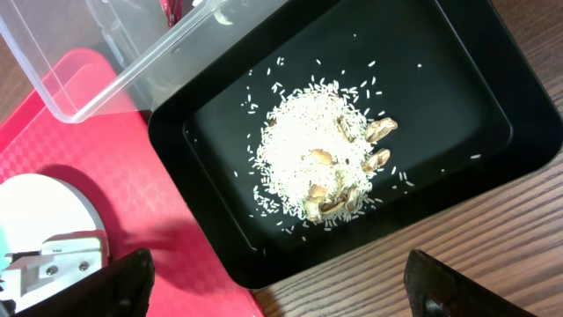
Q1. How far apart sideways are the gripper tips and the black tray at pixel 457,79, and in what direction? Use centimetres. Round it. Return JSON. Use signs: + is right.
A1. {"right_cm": 14}

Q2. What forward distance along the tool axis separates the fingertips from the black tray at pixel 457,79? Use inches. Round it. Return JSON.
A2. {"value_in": 6}

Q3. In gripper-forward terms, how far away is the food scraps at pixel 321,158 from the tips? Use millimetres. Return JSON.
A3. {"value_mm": 154}

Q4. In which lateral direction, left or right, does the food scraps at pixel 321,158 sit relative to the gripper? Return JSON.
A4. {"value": "right"}

